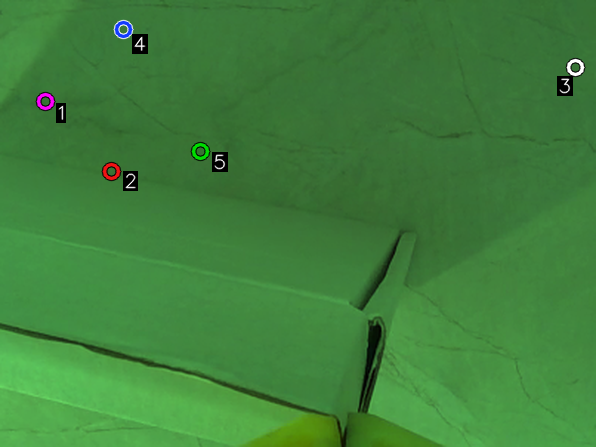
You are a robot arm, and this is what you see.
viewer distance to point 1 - 255 millimeters
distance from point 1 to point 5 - 74 millimeters
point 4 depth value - 242 millimeters
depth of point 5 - 241 millimeters
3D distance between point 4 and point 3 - 177 millimeters
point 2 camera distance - 252 millimeters
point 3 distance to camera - 202 millimeters
